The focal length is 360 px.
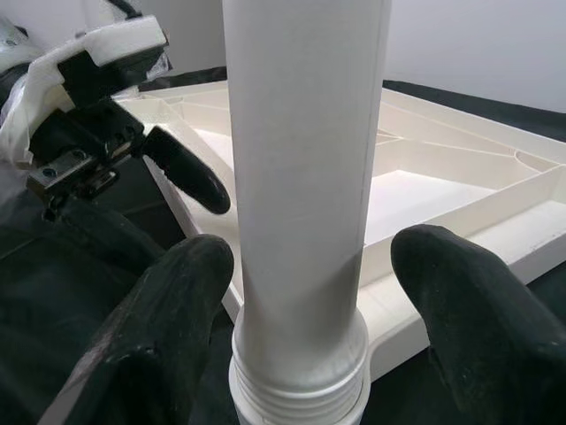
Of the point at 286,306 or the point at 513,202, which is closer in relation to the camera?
the point at 286,306

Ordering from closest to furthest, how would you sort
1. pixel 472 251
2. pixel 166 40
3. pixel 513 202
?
pixel 472 251
pixel 166 40
pixel 513 202

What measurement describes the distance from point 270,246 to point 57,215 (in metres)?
0.132

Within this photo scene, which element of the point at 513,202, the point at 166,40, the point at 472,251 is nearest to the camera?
the point at 472,251

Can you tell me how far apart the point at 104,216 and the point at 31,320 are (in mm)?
79

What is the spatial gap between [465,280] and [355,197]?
0.098 feet

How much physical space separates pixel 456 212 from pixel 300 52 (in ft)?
0.591

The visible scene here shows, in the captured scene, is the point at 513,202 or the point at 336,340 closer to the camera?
the point at 336,340

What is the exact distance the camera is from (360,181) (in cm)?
8.5

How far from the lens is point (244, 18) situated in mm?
70

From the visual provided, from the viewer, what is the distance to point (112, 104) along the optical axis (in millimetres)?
185

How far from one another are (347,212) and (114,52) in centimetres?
11.2

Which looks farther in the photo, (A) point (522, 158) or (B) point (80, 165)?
(A) point (522, 158)

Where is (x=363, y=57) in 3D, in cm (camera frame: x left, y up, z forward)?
(-1.7, 3.1, 7.3)

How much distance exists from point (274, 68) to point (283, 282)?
50mm

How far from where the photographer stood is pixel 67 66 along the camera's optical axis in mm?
142

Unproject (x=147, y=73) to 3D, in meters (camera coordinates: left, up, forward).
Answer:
(0.059, 0.059, 0.157)

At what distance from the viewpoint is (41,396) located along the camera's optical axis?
0.161 metres

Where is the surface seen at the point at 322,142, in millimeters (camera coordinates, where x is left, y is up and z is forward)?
(-9, 14, 76)

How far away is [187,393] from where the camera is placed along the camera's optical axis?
0.212 ft

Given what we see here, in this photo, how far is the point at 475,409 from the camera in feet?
0.214

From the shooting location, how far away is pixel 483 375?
0.207ft

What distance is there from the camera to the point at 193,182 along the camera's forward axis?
0.226 metres
